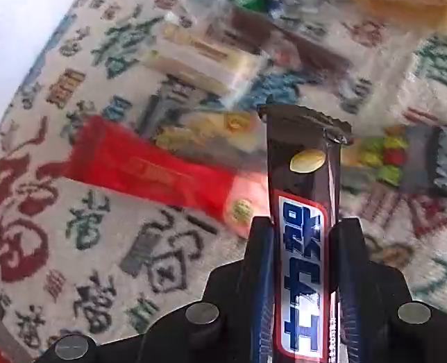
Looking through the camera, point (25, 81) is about 37.9 cm away.
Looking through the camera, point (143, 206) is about 27.0 cm away.
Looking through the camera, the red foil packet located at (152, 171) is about 23.0 cm away.
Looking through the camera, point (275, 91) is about 25.8 cm away.
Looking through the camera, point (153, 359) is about 6.9 cm away.
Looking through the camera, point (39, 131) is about 34.2 cm away.
